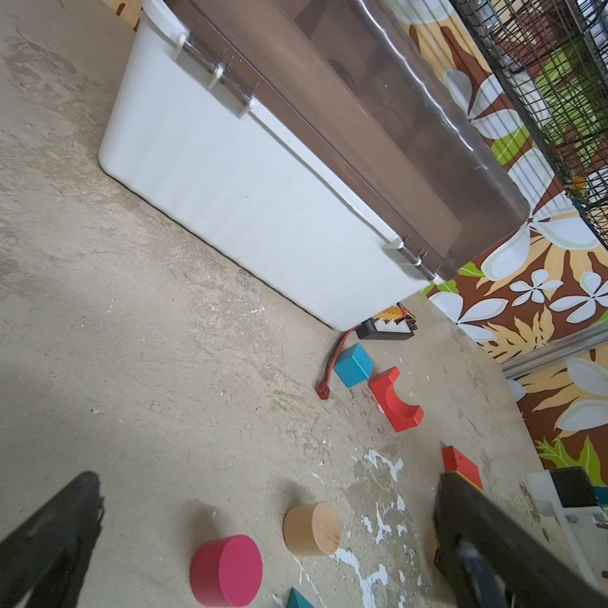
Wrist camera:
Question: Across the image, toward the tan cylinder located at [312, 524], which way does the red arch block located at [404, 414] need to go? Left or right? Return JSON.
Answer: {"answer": "left"}

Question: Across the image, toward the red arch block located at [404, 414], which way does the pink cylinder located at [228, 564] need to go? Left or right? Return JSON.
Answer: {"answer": "right"}

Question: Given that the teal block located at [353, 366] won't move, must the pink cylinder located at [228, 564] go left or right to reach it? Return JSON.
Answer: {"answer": "right"}

